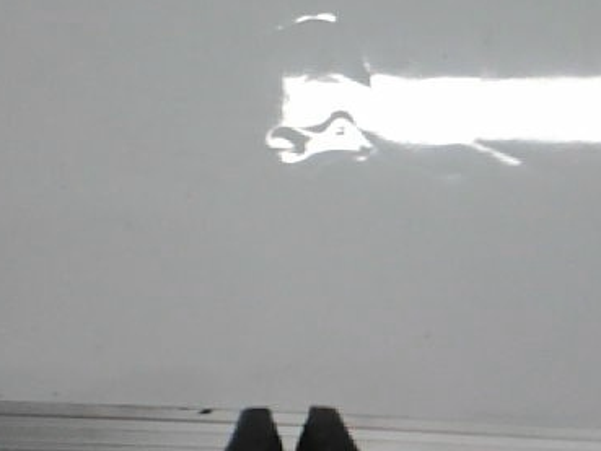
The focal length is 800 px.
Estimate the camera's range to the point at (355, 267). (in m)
Approx. 0.189 m

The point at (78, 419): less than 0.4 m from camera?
Yes

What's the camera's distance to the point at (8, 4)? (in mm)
Approx. 198 mm

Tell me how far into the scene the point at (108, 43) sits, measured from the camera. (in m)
Approx. 0.199 m

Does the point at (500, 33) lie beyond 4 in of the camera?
Yes

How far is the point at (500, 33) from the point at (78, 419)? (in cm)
Approx. 14.0 cm

